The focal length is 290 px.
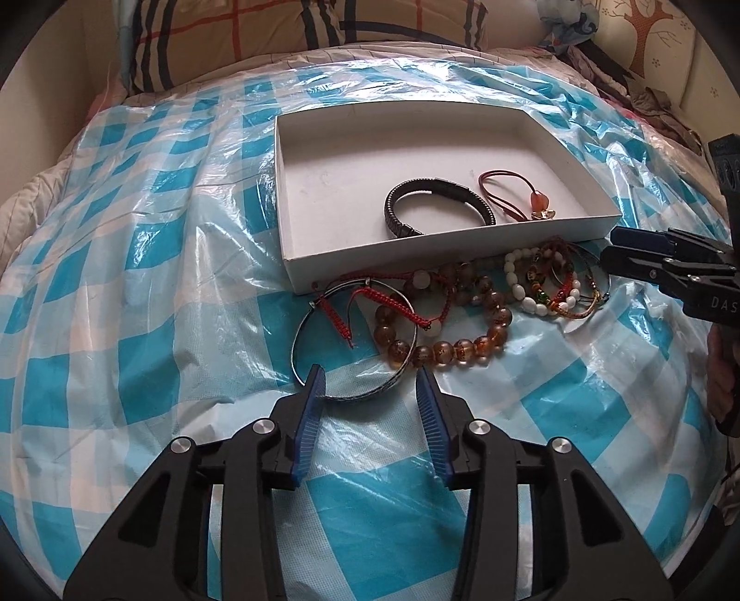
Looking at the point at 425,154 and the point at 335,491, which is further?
the point at 425,154

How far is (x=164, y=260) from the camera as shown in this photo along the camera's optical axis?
16.5cm

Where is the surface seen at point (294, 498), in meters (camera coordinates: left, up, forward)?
(0.030, -0.079, 0.092)

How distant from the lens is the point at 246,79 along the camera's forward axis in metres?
0.461

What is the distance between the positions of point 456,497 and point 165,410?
0.146 meters

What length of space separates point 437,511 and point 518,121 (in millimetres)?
385

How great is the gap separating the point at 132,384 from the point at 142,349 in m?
0.023

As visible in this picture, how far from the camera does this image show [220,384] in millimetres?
123

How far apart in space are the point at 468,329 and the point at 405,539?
0.366 ft

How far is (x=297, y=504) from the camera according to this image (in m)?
0.090

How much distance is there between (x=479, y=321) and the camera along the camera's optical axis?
0.504 ft

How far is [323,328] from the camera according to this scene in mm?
150

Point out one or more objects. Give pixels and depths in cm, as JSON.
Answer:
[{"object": "sheet", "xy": [139, 324], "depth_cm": 13.8}, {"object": "tray", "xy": [416, 259], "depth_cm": 16.2}]

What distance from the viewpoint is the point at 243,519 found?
1.69 inches

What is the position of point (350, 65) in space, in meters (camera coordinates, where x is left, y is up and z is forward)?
(0.039, 0.526, 0.477)

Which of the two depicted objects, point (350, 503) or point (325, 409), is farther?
point (325, 409)

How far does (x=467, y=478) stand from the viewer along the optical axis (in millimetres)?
63

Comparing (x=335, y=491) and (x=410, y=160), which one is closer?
(x=335, y=491)
